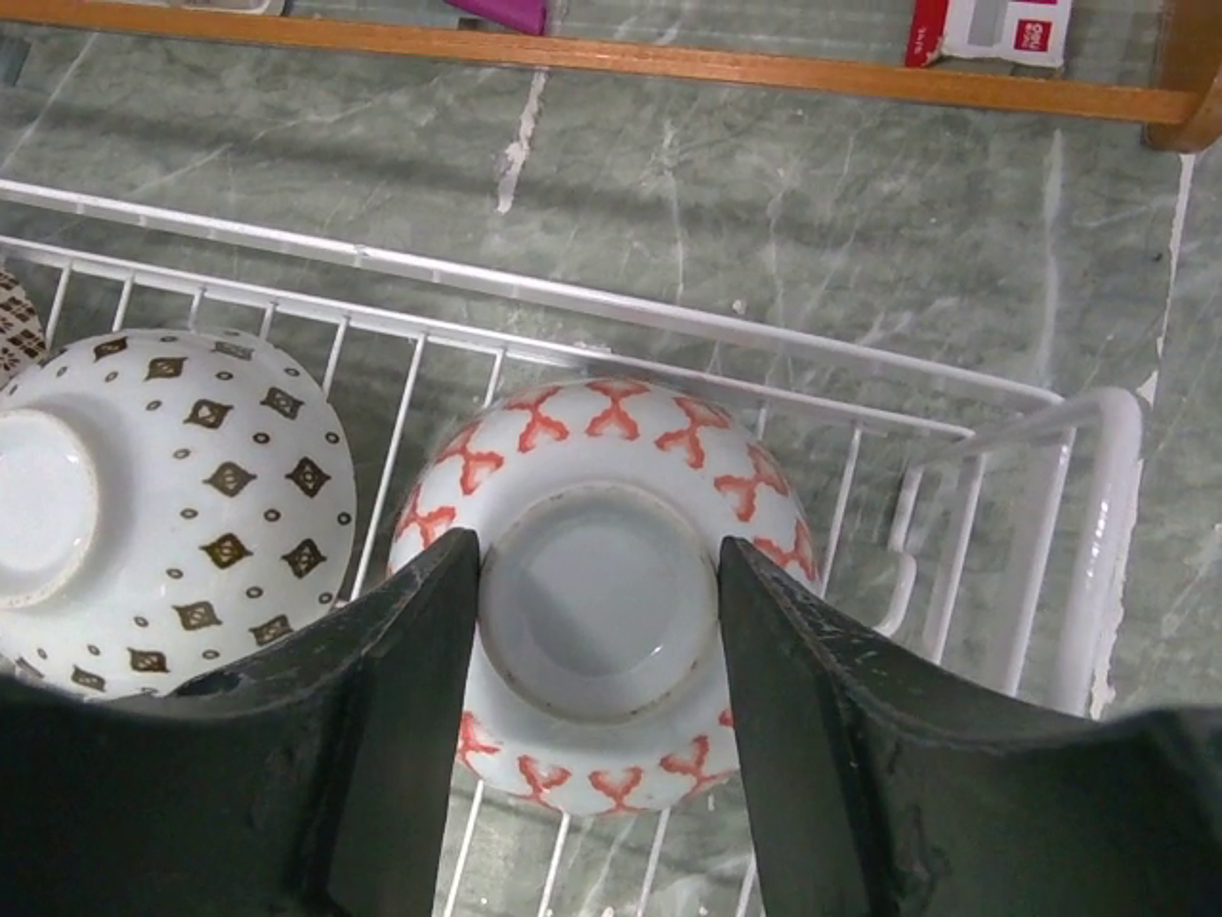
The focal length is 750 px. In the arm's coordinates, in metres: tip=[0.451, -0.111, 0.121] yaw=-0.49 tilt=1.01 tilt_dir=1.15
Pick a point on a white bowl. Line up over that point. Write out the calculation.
White bowl: pixel (604, 488)
Going straight down, the gripper lands at: (615, 557)
Gap right in the picture ≈ -0.002 m
Gap up in the picture ≈ 0.014 m
Picture right, in the arm's axes = (cos(yaw), sin(yaw)) = (cos(-0.49), sin(-0.49)) = (0.882, -0.471)
Picture up, in the arm's axes = (-sin(yaw), cos(yaw)) = (0.471, 0.882)
Move = gap right * picture right + gap up * picture up = -0.002 * (0.882, -0.471) + 0.014 * (0.471, 0.882) = (0.005, 0.013) m
Target = tip + move = (0.451, -0.111) + (0.005, 0.013) = (0.456, -0.098) m
Distance to move = sqrt(0.005^2 + 0.013^2) = 0.014 m
Lined up before the move (within 0.02 m)? 0.014 < 0.02, so yes
